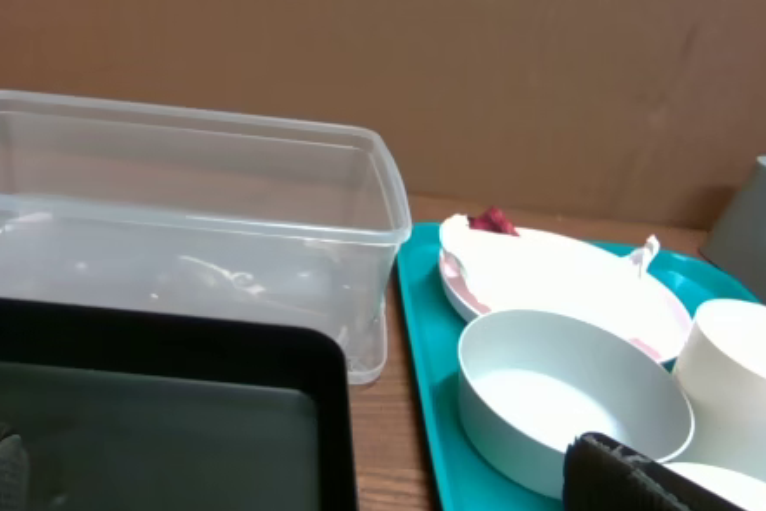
> To get my fingers lined up with the black tray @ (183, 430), which way and how far do I move sideways?
A: 6.3 centimeters left B: 6.3 centimeters right
A: 6.3 centimeters left
> What forward advance puts the fingertips level with the black tray?
A: 16.1 centimeters B: 33.7 centimeters C: 7.7 centimeters
A: 16.1 centimeters
